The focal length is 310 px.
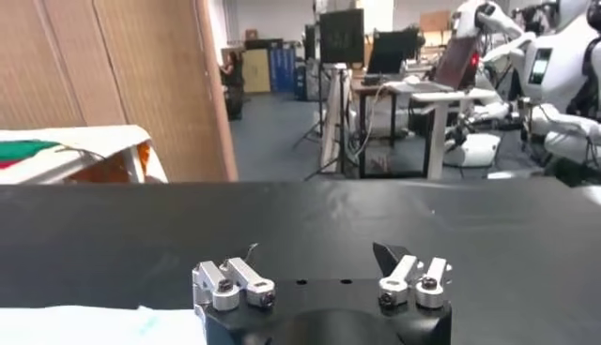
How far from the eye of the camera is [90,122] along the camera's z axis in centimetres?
200.1

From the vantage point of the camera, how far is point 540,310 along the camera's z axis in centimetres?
29.3

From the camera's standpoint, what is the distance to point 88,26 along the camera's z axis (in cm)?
161.2

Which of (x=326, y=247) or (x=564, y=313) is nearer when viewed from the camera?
(x=564, y=313)

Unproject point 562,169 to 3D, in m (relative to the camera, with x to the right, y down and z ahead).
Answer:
(1.431, -0.047, 1.685)

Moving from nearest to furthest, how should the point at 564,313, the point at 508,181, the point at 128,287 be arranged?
the point at 564,313 < the point at 128,287 < the point at 508,181

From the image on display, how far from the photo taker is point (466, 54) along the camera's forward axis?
1.45 metres

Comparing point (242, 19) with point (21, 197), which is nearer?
point (21, 197)

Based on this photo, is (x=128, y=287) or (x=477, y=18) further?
(x=477, y=18)

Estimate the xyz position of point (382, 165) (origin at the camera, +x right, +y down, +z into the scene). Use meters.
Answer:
(0.709, -0.109, 2.732)

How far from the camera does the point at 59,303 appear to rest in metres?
0.34

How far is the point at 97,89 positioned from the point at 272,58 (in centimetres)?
512.6

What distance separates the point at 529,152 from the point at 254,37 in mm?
5368

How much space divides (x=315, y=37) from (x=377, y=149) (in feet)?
4.18

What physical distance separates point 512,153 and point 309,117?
276.0cm

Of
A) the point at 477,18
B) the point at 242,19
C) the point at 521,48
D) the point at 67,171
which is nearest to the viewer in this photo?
the point at 67,171

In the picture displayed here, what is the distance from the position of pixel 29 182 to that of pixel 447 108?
5.292 ft

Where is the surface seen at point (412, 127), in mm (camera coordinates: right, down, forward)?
(1331, -602, 3721)

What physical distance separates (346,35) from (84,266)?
1962 millimetres

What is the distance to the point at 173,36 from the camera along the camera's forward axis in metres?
1.72

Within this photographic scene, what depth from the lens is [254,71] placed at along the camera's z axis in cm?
657.6

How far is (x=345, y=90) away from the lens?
2241 millimetres

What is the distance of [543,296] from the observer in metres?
0.31
